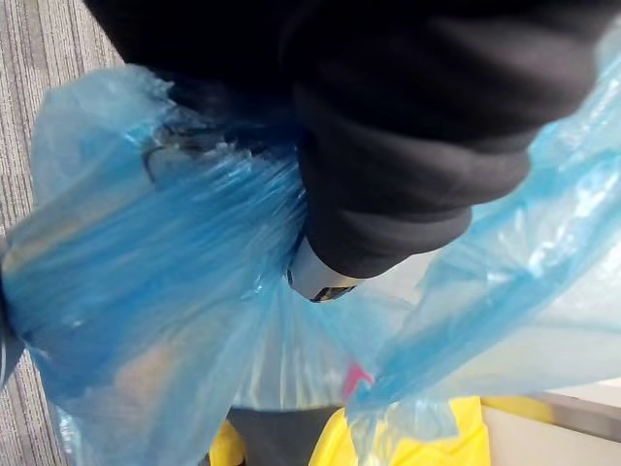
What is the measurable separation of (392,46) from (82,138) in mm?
104

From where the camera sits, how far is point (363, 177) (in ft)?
0.21

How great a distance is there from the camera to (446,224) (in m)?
0.07

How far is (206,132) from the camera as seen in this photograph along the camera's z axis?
9.2 cm

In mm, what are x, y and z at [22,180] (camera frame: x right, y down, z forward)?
(-503, -107, 495)

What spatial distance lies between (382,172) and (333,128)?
0.01 m

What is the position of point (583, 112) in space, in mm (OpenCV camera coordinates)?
(121, -59, 132)

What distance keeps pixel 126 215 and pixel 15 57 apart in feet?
2.17

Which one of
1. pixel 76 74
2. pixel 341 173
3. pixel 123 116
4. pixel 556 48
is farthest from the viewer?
pixel 76 74

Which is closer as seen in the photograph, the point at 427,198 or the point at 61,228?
the point at 427,198

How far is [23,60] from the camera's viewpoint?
0.49m

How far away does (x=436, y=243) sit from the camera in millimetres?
75

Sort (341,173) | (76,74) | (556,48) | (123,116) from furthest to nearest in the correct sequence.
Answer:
(76,74), (123,116), (341,173), (556,48)

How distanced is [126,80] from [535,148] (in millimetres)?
156

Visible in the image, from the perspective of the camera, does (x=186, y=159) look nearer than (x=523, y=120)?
No

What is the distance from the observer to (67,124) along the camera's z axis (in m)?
0.10

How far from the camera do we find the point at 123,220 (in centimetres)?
9.9

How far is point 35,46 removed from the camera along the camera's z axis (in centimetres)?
49.9

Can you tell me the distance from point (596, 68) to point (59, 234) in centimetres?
15.0

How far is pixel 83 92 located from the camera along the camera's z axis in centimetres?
9.3

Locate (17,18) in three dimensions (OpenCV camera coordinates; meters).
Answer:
(-0.514, -0.384, 0.481)

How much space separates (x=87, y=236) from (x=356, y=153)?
97mm

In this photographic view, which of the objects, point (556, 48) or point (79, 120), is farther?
point (79, 120)
